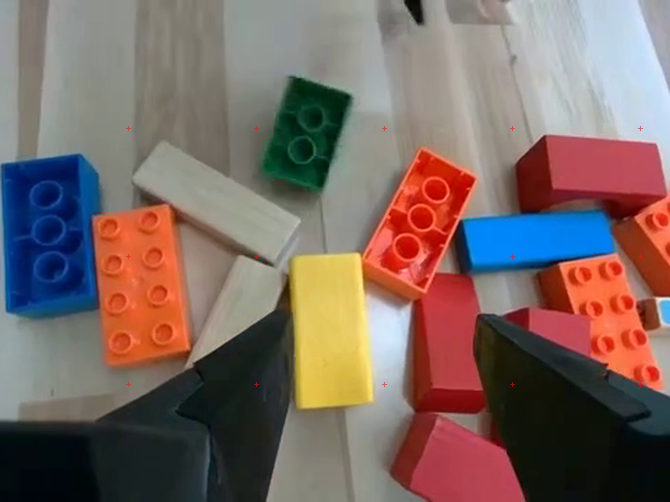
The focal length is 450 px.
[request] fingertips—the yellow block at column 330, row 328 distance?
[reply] 0.072 meters.
